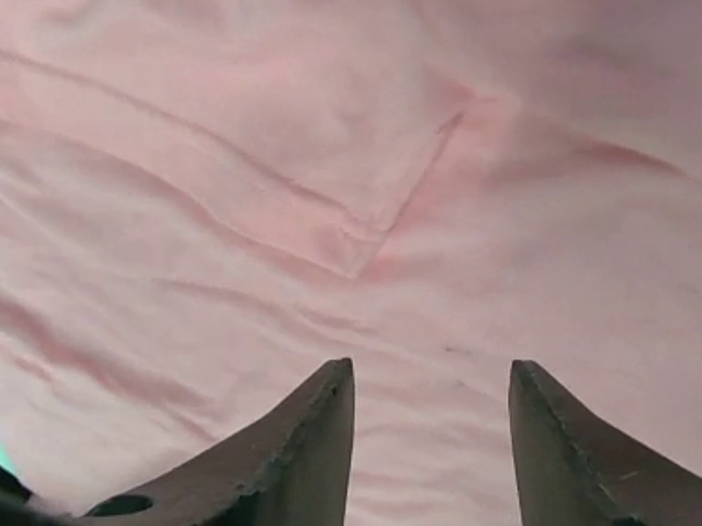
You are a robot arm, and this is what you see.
[request] how far between pixel <604, 31> and pixel <401, 446>
I need it in meters.
[reply] 0.149 m
[request] how far between pixel <108, 468> and pixel <148, 42>
I need it in meters.
[reply] 0.179 m
[request] how far between pixel <664, 444> and pixel <613, 150>
I need it in meters.
[reply] 0.093 m
